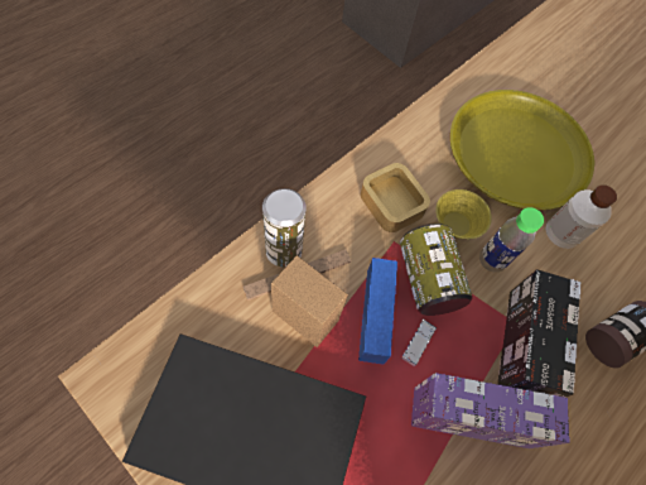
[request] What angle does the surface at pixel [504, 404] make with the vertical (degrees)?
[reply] 90
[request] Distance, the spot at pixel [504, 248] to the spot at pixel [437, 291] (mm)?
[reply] 118
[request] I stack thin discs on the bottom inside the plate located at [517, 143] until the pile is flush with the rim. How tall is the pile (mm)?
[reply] 21
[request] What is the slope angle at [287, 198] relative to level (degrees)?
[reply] 0
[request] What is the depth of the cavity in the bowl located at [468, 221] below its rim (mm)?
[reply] 33
